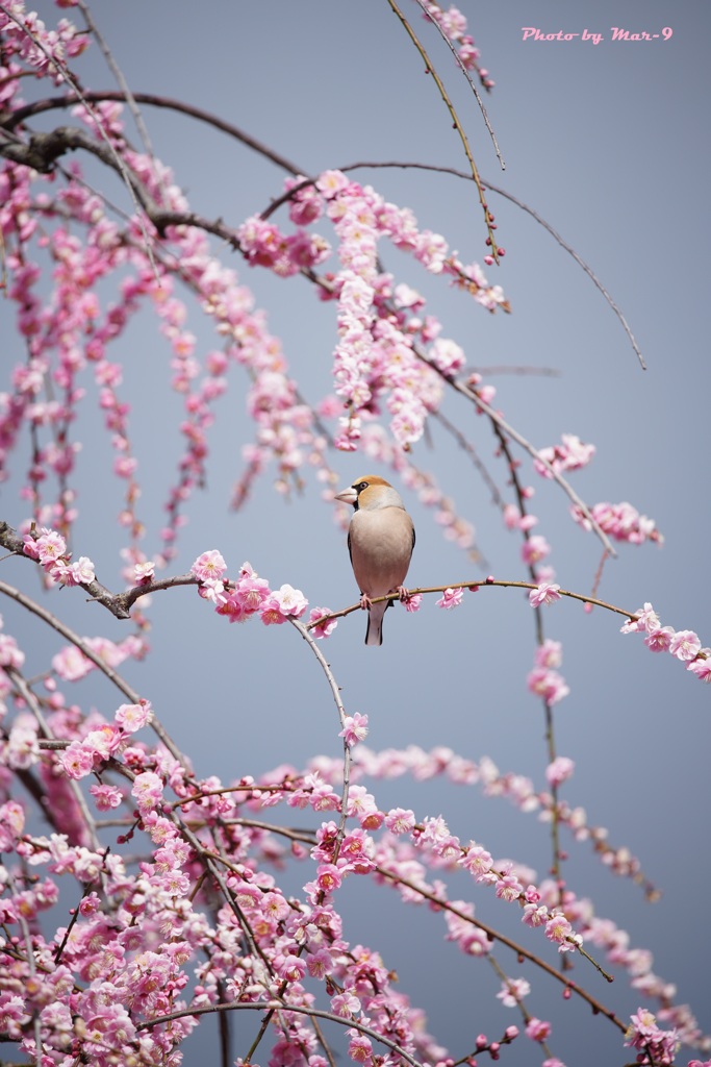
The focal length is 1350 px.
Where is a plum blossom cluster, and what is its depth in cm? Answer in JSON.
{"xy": [254, 595], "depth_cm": 116.1}
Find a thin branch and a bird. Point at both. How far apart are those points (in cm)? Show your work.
Thin branch: at (527, 211), depth ~ 135.4 cm
Bird: at (379, 545), depth ~ 129.5 cm
Difference across the image ~ 36.8 cm
Depth difference = 135.4 - 129.5 = 5.9 cm
Distance = sqrt(difference across the image**2 + depth difference**2) = sqrt(36.8**2 + 5.9**2) = 37.3 cm
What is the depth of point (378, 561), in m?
1.296
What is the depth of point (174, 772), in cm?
127.2
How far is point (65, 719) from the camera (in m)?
1.752
